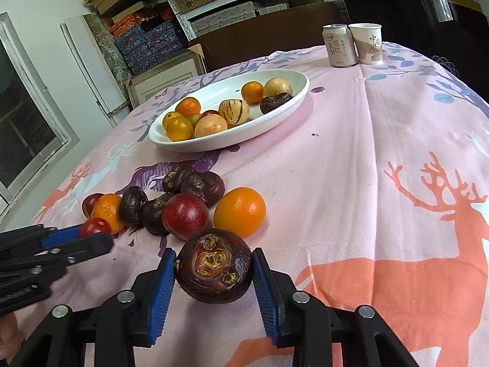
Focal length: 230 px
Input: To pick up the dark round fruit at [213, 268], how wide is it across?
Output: 3.9cm
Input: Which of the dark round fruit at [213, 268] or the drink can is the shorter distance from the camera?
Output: The dark round fruit
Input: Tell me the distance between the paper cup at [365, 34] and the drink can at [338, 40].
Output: 6.0cm
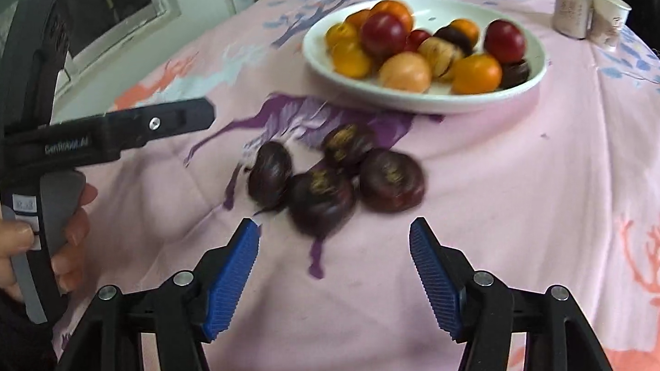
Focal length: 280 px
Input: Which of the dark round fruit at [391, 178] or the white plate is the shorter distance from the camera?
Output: The dark round fruit
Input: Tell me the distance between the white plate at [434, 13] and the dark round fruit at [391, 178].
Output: 29.4cm
